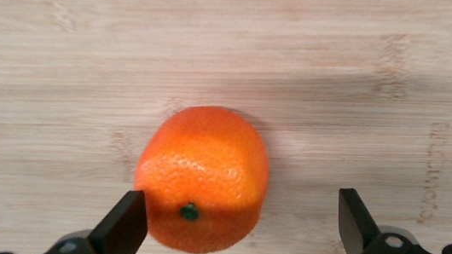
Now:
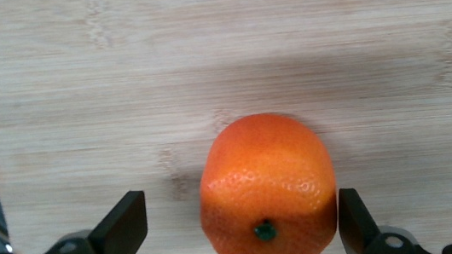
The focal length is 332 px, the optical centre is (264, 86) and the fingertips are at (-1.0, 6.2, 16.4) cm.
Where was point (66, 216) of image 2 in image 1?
[19, 187]
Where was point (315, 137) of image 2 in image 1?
[254, 132]
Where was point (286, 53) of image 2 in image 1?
[237, 51]
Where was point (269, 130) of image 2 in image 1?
[204, 120]
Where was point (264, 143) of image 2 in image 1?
[196, 130]
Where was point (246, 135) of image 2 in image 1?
[181, 122]
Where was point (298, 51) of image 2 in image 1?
[247, 50]
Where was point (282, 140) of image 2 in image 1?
[213, 129]
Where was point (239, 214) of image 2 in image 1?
[165, 193]
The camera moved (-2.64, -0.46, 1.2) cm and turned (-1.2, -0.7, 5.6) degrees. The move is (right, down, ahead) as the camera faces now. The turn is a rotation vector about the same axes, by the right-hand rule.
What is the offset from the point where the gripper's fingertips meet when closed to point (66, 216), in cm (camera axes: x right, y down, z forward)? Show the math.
Match in image 1: (19, 187)
Lens distortion: small
With the camera's turn undone = (19, 187) rotated by (1.2, 0.7, -5.6) degrees = (37, 201)
Shift in x = 37 - 66 = -29 px
Pixels from centre = 37 - 264 = -227 px
Depth = (focal length · move right - pixels from centre · move ahead) / shift = (332 · (-2.64) - (-227) · 1.2) / (-29) = (-876.48 - (-272.4)) / (-29) = -604.08 / (-29) = 20.8 cm
Right of the camera ≈ -12.5 cm
Down from the camera ≈ 8.3 cm
Offset = (right, down, depth) - fingertips = (-12.5, 8.3, 20.8) - (-1.0, 6.2, 16.4) = (-11.5, 2.1, 4.4) cm
If I closed now, would that point be between the fingertips? no
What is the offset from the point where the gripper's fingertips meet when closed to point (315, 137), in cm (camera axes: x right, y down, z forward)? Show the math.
Match in image 1: (254, 132)
Lens distortion: small
With the camera's turn undone = (254, 132) rotated by (1.2, 0.7, -5.6) degrees = (262, 125)
Shift in x = 262 - 315 = -53 px
Pixels from centre = 262 - 264 = -2 px
Depth = (focal length · move right - pixels from centre · move ahead) / shift = (332 · (-2.64) - (-2) · 1.2) / (-53) = (-876.48 - (-2.4)) / (-53) = -874.08 / (-53) = 16.5 cm
Right of the camera = (x - centre x) · depth / focal length = (315 - 264) · 16.5 / 332 = 2.5 cm
Down from the camera = (y - centre y) · depth / focal length = (137 - 86) · 16.5 / 332 = 2.5 cm
Offset = (right, down, depth) - fingertips = (2.5, 2.5, 16.5) - (-1.0, 6.2, 16.4) = (3.5, -3.7, 0.1) cm
If I closed now, would that point be between the fingertips? no
